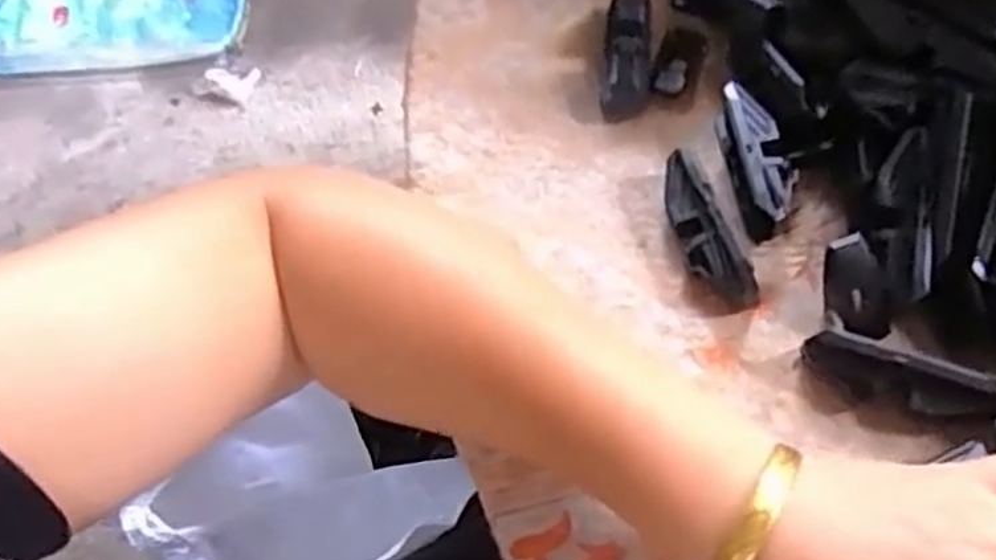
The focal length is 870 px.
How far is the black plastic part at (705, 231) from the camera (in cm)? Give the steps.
Opposite edges: (669, 155), (750, 308)
Physical size ~ 7.1 cm
Apparent size = sqrt((750 - 669)**2 + (308 - 155)**2) = 173 px
Distance from the camera = focal length * physical size / apparent size = 870 * 7.1 / 173 = 35.7 cm
